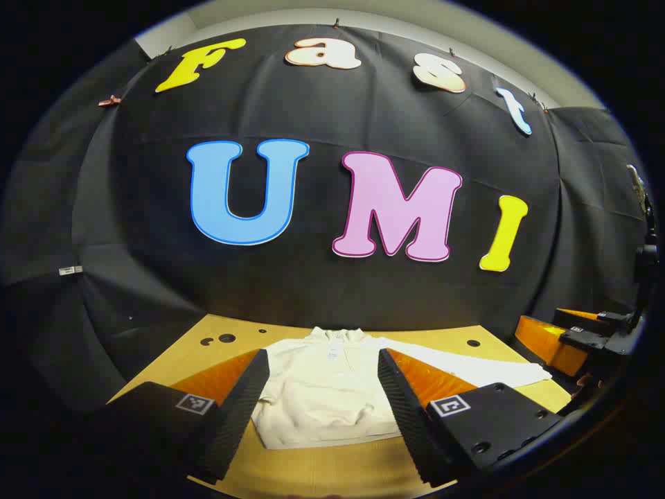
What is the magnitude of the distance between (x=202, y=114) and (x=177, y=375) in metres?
0.83

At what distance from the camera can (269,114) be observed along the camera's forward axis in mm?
490

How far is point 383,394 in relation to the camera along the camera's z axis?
1.269 feet

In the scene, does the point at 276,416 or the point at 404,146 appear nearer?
the point at 276,416

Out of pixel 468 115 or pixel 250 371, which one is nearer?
pixel 250 371

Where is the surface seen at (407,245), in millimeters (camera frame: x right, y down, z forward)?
(203, -12, 574)

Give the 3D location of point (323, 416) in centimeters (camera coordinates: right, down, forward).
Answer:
(-1.6, 37.1, 31.9)

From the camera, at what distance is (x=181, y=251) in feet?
1.86

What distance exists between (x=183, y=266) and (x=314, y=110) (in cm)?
65.4

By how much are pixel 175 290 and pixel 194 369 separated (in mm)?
342

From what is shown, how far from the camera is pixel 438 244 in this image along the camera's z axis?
1.869 ft

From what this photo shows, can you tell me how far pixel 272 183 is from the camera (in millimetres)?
529

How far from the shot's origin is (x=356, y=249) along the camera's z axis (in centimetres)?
57.4

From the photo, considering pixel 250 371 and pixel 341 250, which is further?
pixel 341 250

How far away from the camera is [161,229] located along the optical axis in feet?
1.77

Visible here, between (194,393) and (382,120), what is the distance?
68.6cm

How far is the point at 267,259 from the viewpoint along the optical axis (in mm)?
592

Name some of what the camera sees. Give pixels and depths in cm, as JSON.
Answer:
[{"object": "wooden tabletop", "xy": [493, 343], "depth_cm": 57.5}, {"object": "white garment", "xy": [327, 388], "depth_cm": 40.8}]
